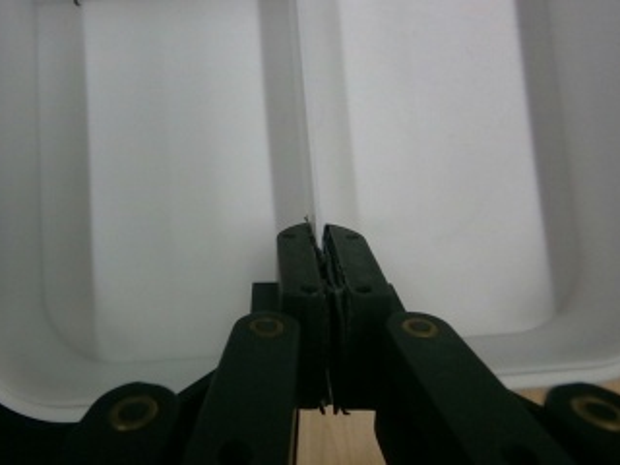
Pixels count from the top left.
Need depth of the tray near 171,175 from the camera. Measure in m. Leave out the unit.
0.183
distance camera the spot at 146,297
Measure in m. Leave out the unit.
0.178
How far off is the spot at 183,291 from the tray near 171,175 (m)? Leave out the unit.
0.052
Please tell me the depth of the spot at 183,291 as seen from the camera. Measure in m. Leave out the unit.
0.179
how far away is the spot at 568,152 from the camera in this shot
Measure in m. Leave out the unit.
0.195
